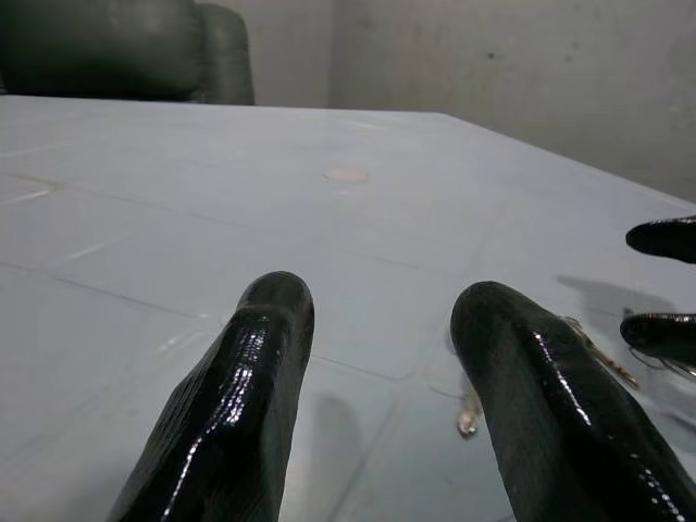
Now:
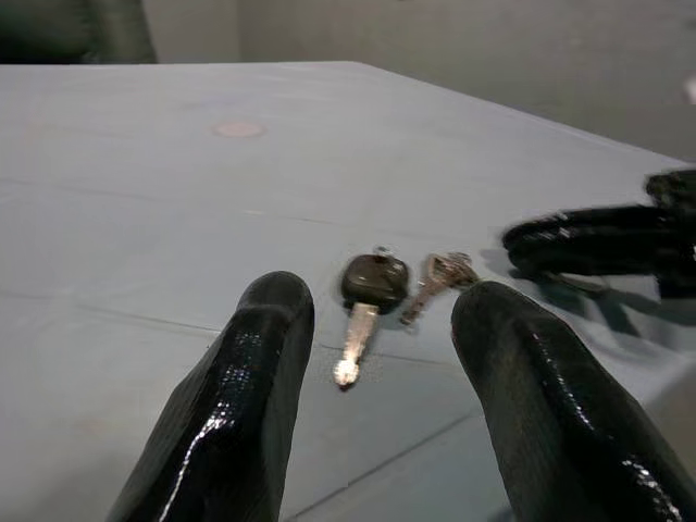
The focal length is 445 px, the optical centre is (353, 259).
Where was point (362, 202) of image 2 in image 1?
[466, 256]
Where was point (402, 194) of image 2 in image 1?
[504, 251]
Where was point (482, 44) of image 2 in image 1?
[574, 105]
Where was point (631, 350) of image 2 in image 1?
out of view
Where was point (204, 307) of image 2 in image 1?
[330, 341]
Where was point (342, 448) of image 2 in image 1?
[470, 495]
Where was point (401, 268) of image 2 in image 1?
hidden
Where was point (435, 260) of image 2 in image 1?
hidden
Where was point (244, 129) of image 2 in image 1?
[348, 174]
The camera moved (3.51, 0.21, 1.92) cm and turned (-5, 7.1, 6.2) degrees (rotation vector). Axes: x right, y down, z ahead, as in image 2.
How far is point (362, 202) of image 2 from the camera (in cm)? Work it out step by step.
Match in image 1: (466, 256)
Lens distortion: small
With the camera's turn undone = (466, 256) rotated by (5, -7.1, -6.2) degrees = (406, 209)
Shift in x = 406 - 362 = 44 px
Pixels from centre = 406 - 353 = 53 px
Depth = (focal length * move right - pixels from centre * move ahead) / shift = (445 * 3.51 - 53 * 1.92) / 44 = (1561.95 - 101.76) / 44 = 1460.19 / 44 = 33.2 cm
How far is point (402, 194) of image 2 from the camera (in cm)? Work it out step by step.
Match in image 1: (504, 251)
Lens distortion: small
With the camera's turn undone = (504, 251) rotated by (5, -7.1, -6.2) degrees = (442, 200)
Shift in x = 442 - 402 = 40 px
Pixels from centre = 442 - 353 = 89 px
Depth = (focal length * move right - pixels from centre * move ahead) / shift = (445 * 3.51 - 89 * 1.92) / 40 = (1561.95 - 170.88) / 40 = 1391.07 / 40 = 34.8 cm
